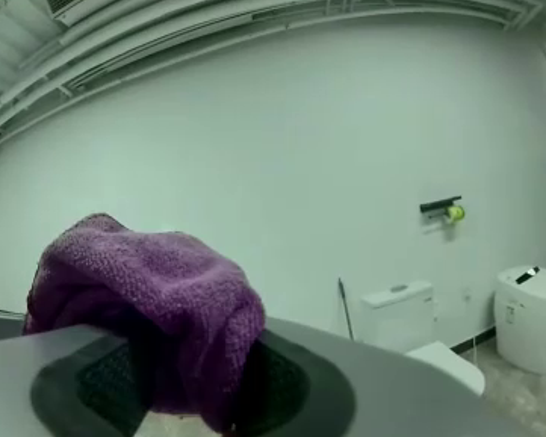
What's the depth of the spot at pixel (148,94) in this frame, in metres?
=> About 1.449 m from the camera.
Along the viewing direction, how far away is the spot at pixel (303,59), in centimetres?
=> The depth is 150.8 cm.
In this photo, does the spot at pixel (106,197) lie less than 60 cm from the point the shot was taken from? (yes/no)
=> no
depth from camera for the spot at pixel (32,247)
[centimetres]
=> Roughly 134.6 cm.
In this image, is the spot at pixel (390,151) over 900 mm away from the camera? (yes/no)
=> yes
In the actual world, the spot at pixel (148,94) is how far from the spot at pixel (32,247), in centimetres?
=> Roughly 180.4 cm.
